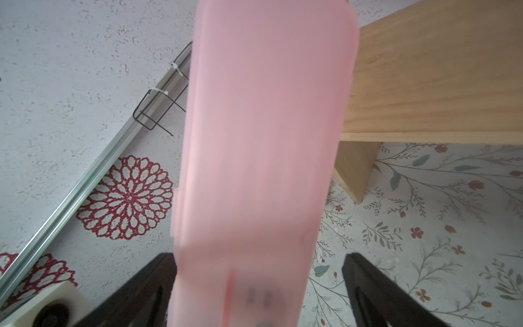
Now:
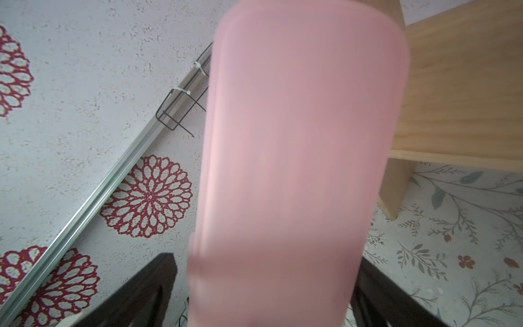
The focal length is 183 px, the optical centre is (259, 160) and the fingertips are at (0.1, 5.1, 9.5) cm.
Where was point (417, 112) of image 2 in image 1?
[361, 101]
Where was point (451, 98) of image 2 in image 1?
[386, 87]
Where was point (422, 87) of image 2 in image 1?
[366, 80]
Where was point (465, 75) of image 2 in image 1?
[397, 68]
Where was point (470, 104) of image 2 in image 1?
[398, 91]
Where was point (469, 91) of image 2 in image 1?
[398, 81]
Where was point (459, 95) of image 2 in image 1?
[391, 84]
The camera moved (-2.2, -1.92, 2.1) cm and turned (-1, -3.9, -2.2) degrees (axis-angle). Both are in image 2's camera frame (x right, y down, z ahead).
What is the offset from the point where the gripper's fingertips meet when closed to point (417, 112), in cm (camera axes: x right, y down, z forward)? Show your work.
In image 1: (361, 101)
Lens distortion: small
With the camera's turn undone = (361, 101) rotated by (1, 3.9, 2.2) degrees = (381, 99)
Disparity in x = 381 - 417 = -36 px
Pixels from centre = 381 - 259 = 122 px
Depth = (focal length * move right - pixels from centre * move ahead) / disparity = (183 * (-2.2) - 122 * 2.1) / (-36) = (-402.6 - 256.2) / (-36) = -658.8 / (-36) = 18.3 cm
Right of the camera: about 15.9 cm
Down from the camera: about -4.4 cm
From the fingertips = (right, down, depth) - fingertips = (15.9, -4.4, 18.3) - (0.1, 5.1, 9.5) = (15.8, -9.5, 8.8) cm
Is that point where the fingertips would close? no
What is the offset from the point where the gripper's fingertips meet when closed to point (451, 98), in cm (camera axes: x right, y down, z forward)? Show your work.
In image 1: (386, 87)
Lens distortion: small
With the camera's turn undone = (386, 87) rotated by (1, 3.9, 2.2) degrees = (409, 85)
Disparity in x = 409 - 451 = -42 px
Pixels from centre = 409 - 259 = 150 px
Depth = (focal length * move right - pixels from centre * move ahead) / disparity = (183 * (-2.2) - 150 * 2.1) / (-42) = (-402.6 - 315) / (-42) = -717.6 / (-42) = 17.1 cm
Right of the camera: about 18.0 cm
Down from the camera: about -5.4 cm
From the fingertips = (right, down, depth) - fingertips = (18.0, -5.4, 17.1) - (0.1, 5.1, 9.5) = (17.9, -10.5, 7.6) cm
Is that point where the fingertips would close? no
